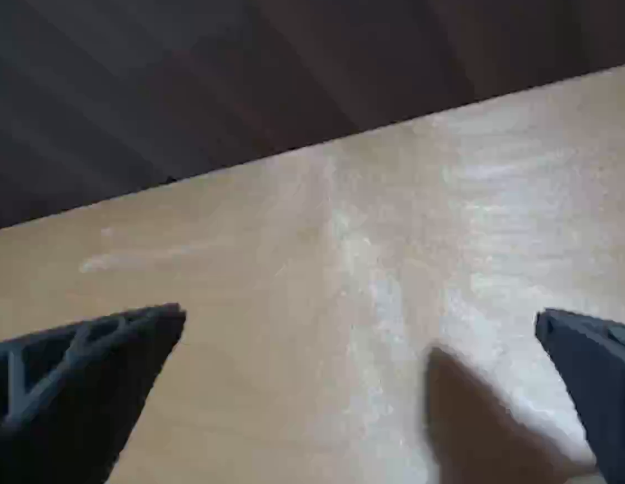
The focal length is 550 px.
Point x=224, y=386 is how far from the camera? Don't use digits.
twenty-five centimetres
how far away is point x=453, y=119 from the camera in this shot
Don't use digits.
twenty-four centimetres
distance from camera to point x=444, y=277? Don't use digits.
twenty-two centimetres
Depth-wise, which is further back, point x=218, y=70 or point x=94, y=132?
point x=94, y=132
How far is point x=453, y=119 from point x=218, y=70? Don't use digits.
eighty-six centimetres
